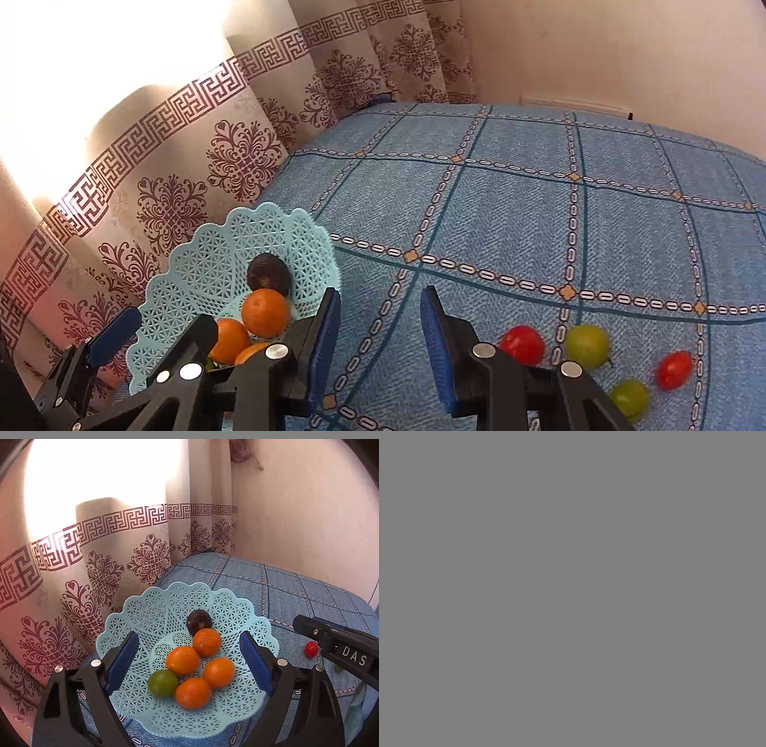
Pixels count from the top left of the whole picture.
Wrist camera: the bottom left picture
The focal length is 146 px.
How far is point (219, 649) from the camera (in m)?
0.185
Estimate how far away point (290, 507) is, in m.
0.691
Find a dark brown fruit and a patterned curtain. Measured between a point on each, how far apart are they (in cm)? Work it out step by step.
Dark brown fruit: pixel (198, 621), depth ~ 21.1 cm
Patterned curtain: pixel (83, 572), depth ~ 16.3 cm
Gap across the image ~ 17.6 cm
Depth gap = 21.1 - 16.3 = 4.8 cm
Distance = sqrt(gap across the image**2 + depth gap**2) = sqrt(17.6**2 + 4.8**2) = 18.2 cm
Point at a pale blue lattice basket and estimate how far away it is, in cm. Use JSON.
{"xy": [151, 609], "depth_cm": 23.0}
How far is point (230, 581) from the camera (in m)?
0.342
